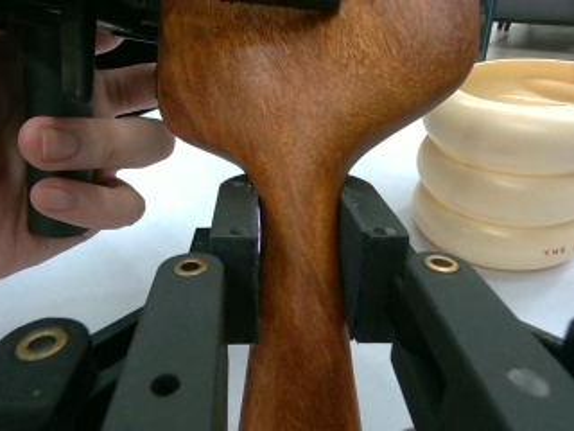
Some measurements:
Is the distance from the camera to the cream ribbed cup at 522,171 smaller than the distance from the camera to the surface at 63,370?
A: Yes
B: No
-> B
Please report the distance between the lens and the surface at 108,316.
A: 23 centimeters
B: 41 centimeters
-> A
The surface at 67,185 and the surface at 336,241: which of them is farther from the lens?
A: the surface at 336,241
B: the surface at 67,185
-> B
Check whether the surface at 508,281 lies at a greater depth than the hairbrush at 307,92.
A: No
B: Yes
-> B
